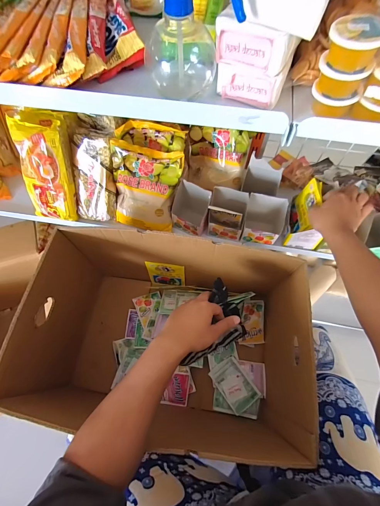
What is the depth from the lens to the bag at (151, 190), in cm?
60.4
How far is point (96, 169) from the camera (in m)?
0.60
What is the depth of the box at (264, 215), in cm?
61.5
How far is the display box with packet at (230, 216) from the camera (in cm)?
61.0
